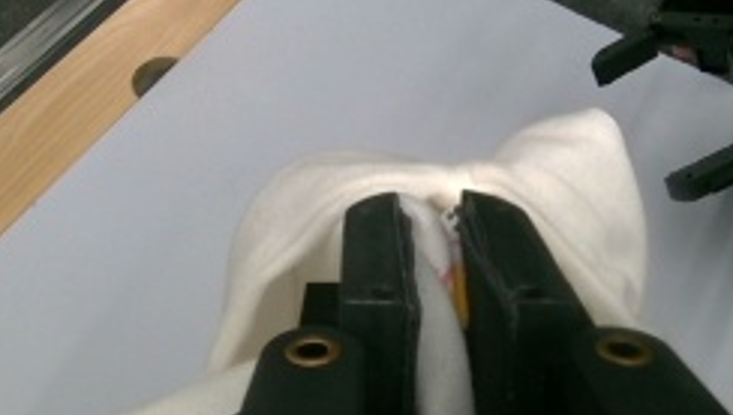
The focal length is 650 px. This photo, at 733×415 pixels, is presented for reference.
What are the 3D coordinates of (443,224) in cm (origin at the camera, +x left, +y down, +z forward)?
(-1.2, 0.3, 10.5)

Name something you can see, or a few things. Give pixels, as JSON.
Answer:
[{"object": "white cloth", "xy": [569, 172]}]

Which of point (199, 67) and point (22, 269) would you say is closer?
point (22, 269)

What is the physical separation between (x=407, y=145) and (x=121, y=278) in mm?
228

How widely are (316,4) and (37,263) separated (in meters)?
0.305

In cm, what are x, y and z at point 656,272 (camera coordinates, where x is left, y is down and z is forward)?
(-20.5, 4.6, 46.1)

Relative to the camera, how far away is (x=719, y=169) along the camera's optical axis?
33.8 centimetres

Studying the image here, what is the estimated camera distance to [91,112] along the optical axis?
0.528m

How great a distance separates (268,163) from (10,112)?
0.221m

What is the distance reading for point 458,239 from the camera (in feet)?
0.332

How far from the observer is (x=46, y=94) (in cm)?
53.4

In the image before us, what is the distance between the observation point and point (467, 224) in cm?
9.9

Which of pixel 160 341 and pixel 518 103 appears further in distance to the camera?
pixel 518 103

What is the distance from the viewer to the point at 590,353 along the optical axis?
71 mm

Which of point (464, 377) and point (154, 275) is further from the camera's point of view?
point (154, 275)

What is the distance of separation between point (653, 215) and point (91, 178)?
0.415 meters

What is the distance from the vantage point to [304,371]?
0.224ft

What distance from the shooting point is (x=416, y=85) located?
0.529 meters
